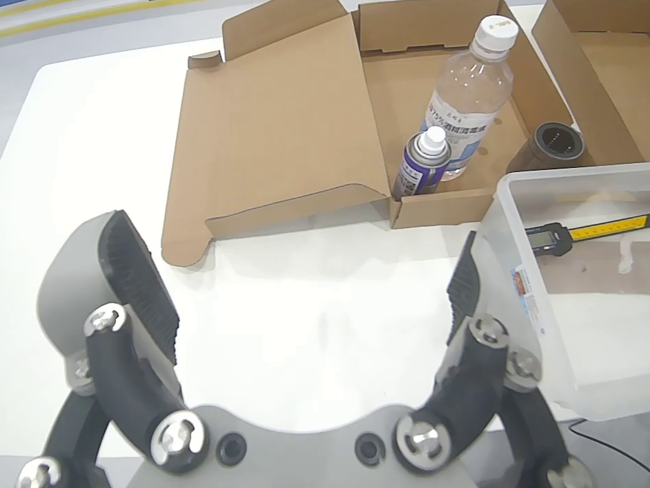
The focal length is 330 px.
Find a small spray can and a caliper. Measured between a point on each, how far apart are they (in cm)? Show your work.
Small spray can: pixel (421, 169), depth ≈ 31.7 cm
Caliper: pixel (597, 229), depth ≈ 35.0 cm
Gap across the image ≈ 22.0 cm
Depth gap = 35.0 - 31.7 = 3.3 cm
Straight-line distance = sqrt(gap across the image^2 + depth gap^2) = sqrt(22.0^2 + 3.3^2) = 22.2 cm
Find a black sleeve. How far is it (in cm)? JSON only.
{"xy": [554, 143], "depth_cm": 34.6}
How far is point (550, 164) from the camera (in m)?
0.335
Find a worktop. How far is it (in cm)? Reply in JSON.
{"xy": [94, 126], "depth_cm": 50.3}
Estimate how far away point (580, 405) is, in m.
0.215
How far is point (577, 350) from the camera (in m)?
0.309
